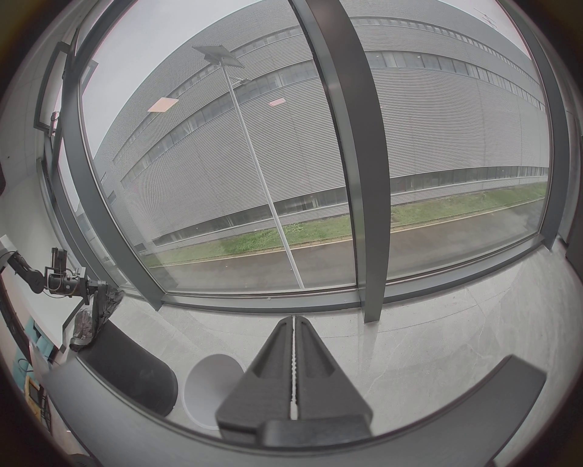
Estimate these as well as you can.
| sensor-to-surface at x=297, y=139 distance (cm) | 41.1 |
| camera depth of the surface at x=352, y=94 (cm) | 21.7 |
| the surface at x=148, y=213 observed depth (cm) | 62.3 |
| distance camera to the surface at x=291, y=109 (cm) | 37.0 |
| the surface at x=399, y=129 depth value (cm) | 35.3 |
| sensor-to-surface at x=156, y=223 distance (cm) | 64.8 |
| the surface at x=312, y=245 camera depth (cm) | 58.9 |
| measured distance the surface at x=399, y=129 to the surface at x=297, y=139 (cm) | 31.0 |
